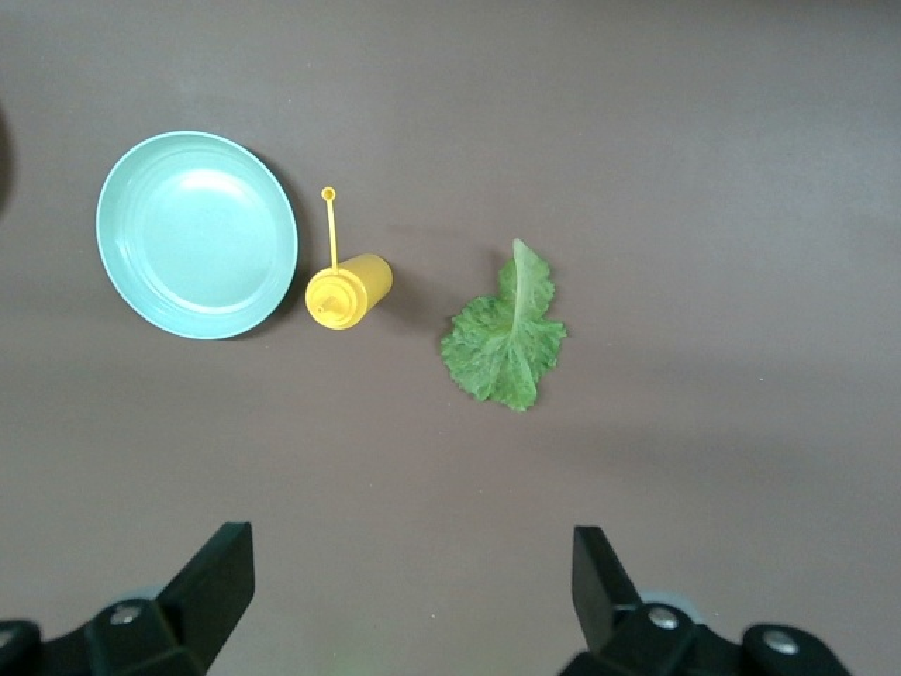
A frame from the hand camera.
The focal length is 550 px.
<question>If the end effector should aim straight at the leaf, what in-plane move is needed (centimetres)? No need to be exact. Return JSON. Count left and up as positive.</question>
<answer>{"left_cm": -6, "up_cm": 1}</answer>
<question>Estimate the camera's range to the leaf. (in centimetres) No need to be exact. Return JSON.</question>
<answer>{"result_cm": 54}</answer>
